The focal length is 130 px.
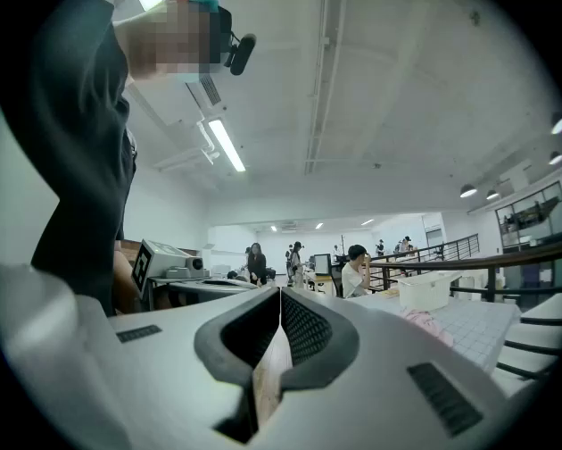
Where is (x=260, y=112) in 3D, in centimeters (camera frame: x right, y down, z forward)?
(-34.7, -191.2, 188.0)

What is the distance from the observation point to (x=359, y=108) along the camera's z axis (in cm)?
171.8

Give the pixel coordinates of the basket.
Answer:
(429, 289)

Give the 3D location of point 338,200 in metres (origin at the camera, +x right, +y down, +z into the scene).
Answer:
(1.585, -0.676, 3.488)

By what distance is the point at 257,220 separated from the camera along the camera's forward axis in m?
3.59

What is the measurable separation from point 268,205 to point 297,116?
2.25 metres

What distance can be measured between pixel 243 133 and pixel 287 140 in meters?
0.93

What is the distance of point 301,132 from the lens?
2.33 m

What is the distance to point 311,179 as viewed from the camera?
3659mm

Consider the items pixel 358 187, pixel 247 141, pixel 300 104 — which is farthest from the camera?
pixel 358 187

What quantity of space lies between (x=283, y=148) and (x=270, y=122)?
73.0cm

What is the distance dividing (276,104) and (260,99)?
28.3 centimetres

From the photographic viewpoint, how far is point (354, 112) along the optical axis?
1.83 metres

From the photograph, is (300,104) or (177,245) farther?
(177,245)

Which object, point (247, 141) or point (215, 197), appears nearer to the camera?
point (247, 141)

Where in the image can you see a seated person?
(359,270)

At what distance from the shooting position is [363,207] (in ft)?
11.13

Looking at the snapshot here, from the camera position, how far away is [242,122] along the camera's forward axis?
6.673ft

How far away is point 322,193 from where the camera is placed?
11.684 ft
